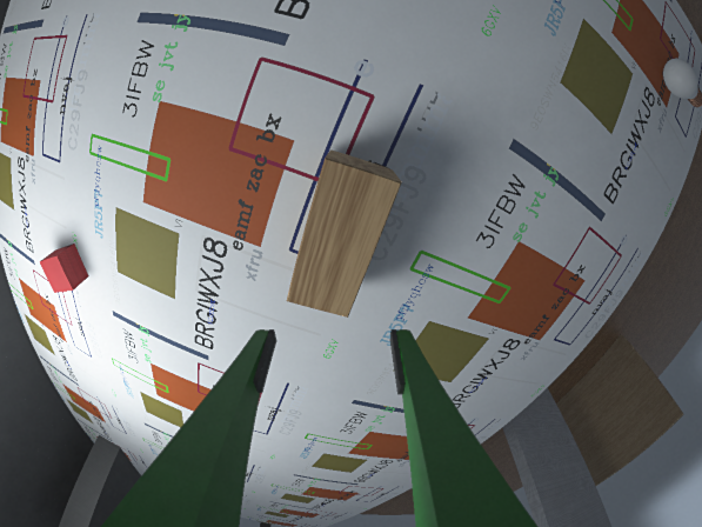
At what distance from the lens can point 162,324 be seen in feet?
0.97

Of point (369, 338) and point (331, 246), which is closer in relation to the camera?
point (331, 246)

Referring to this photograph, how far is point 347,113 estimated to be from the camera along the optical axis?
19.4 cm

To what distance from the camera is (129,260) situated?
255 mm

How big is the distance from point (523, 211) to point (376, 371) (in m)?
0.24

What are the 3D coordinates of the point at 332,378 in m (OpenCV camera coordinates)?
(-0.023, 0.139, 0.331)

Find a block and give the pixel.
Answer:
[341,232]

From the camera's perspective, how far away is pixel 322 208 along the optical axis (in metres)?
0.18

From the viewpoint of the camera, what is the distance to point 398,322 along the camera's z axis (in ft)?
0.94

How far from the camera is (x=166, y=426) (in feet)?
1.44

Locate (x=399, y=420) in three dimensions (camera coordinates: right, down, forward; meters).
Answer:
(0.071, 0.235, 0.384)

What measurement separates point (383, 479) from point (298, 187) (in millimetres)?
638

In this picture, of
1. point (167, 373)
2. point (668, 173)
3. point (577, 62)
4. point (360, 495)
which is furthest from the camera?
point (360, 495)

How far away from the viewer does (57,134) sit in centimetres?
17.9

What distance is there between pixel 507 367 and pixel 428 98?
33.9 centimetres

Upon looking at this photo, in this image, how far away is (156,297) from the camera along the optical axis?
0.910 feet

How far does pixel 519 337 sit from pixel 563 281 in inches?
3.43

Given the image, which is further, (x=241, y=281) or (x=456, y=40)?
(x=241, y=281)
